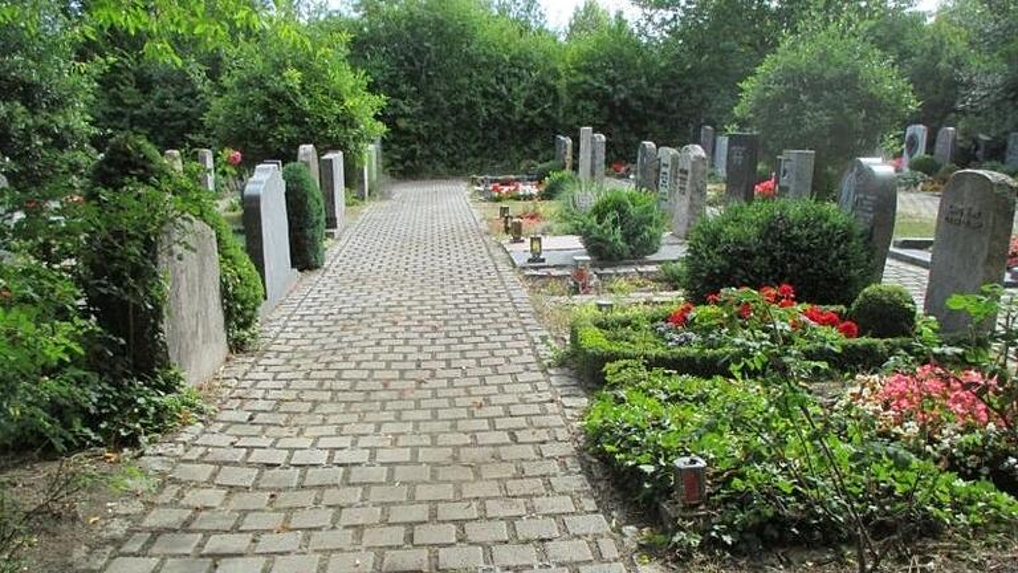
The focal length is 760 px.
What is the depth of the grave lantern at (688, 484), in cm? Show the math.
Opposite edges: (690, 455), (690, 506)
True span: about 22.6 cm
Span in pixels = 506 - 455 = 51 px
Depth = focal length * true span / span in pixels = 760 * 22.6 / 51 = 336.8 cm
